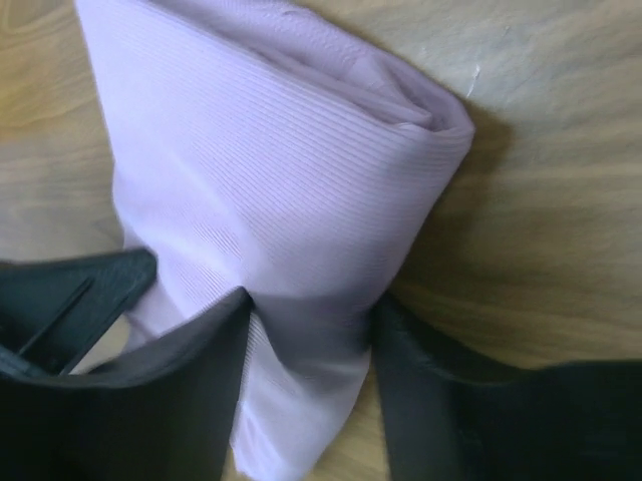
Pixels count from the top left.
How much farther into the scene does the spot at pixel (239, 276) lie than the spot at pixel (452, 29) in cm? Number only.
4.8
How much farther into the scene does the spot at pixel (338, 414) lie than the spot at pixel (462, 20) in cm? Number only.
5.6
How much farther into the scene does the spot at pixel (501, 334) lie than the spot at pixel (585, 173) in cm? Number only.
2.7
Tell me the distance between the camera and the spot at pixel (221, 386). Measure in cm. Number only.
10.2
